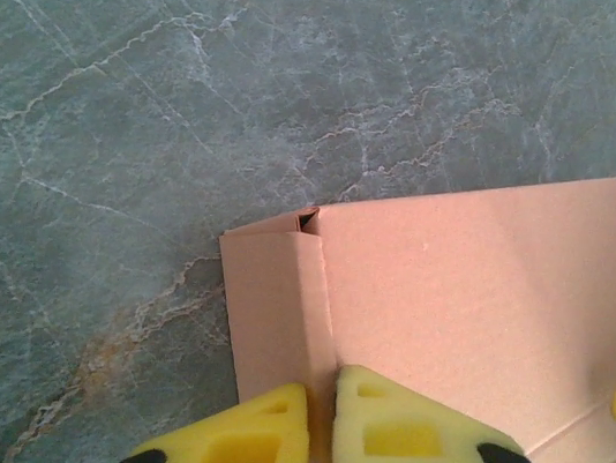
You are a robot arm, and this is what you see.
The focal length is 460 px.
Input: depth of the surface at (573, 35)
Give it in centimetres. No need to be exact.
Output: about 24 centimetres
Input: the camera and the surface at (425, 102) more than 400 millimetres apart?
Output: no
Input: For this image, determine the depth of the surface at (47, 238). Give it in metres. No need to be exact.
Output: about 0.10 metres
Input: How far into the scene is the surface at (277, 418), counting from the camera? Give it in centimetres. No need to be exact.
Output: about 7 centimetres
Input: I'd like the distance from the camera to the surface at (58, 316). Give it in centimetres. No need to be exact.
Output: about 10 centimetres
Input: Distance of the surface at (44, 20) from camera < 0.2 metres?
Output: yes
